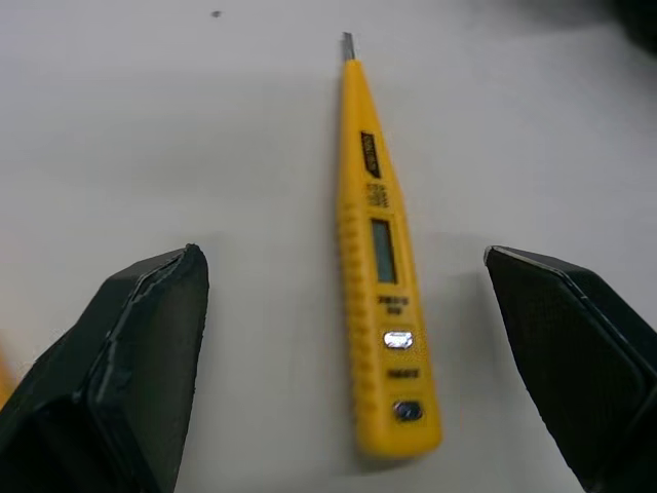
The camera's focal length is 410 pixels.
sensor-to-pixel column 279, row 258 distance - 11.2 cm.
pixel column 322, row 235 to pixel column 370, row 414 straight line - 4.9 cm.
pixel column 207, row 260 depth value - 11.3 cm.
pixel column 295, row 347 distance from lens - 10.1 cm.
